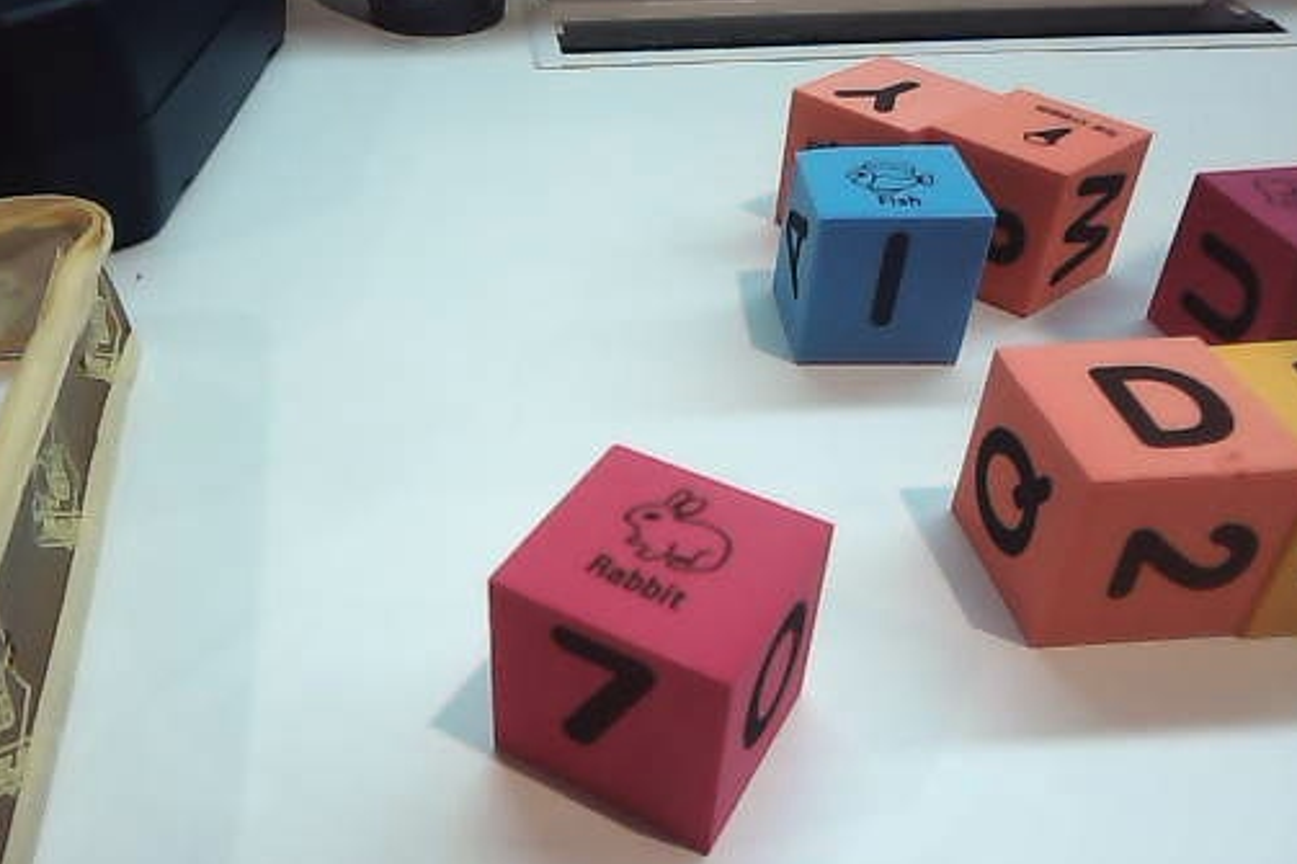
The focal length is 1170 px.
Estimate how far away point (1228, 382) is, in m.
0.268
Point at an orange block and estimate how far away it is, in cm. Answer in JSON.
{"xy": [1135, 491], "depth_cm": 24.5}
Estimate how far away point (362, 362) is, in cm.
37.0
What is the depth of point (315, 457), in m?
0.333
